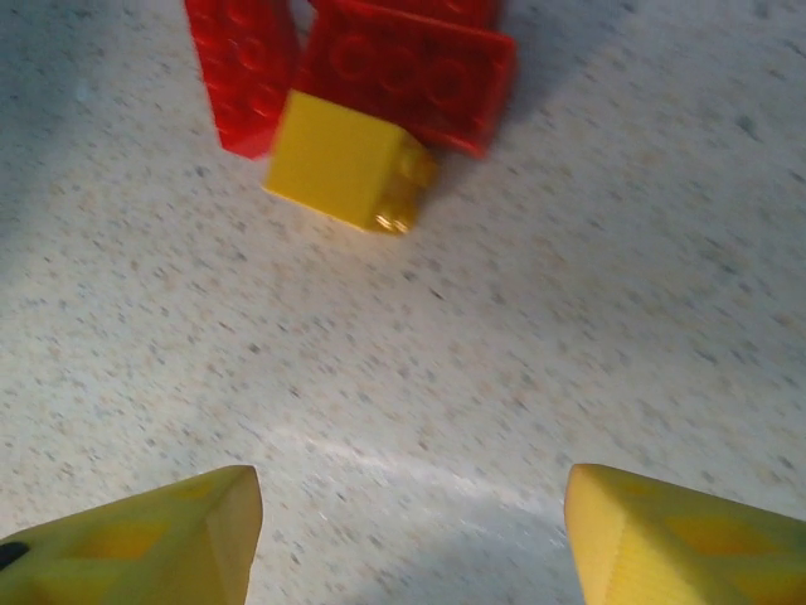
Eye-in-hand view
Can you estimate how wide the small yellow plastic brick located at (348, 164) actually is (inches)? That'd be about 1.2 inches.
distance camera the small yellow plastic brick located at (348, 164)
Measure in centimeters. I'd estimate 14.5 centimeters.
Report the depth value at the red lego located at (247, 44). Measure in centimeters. Roughly 16.1 centimeters from the viewpoint.
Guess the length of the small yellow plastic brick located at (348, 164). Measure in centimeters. 4.9 centimeters, roughly.
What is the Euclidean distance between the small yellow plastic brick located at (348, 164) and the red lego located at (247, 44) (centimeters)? Close to 5.9 centimeters.
